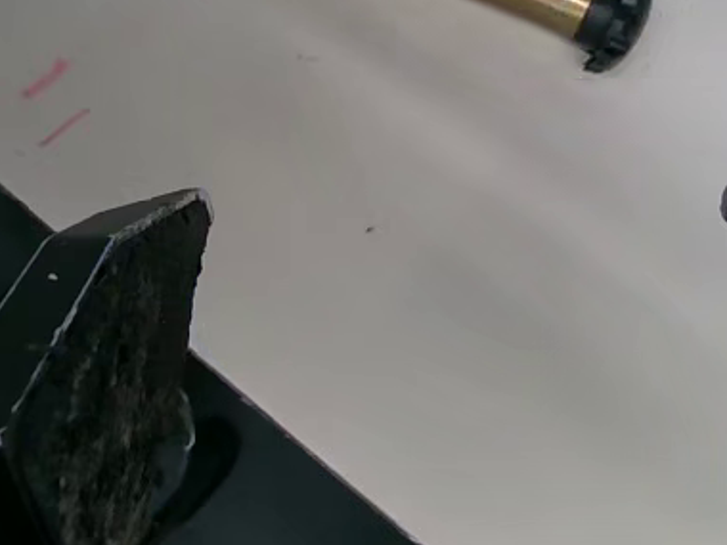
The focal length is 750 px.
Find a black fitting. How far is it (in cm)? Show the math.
Position in the image: (618, 12)
Opposite edges: (590, 6), (641, 28)
Apparent span = √((641 - 590)² + (28 - 6)²) = 56 px
Real span ≈ 2.2 cm
Depth = focal length · real span / apparent span = 750 · 2.2 / 56 = 29.5 cm
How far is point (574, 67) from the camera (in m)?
0.309
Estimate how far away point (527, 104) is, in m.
0.300
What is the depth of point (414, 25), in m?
0.309
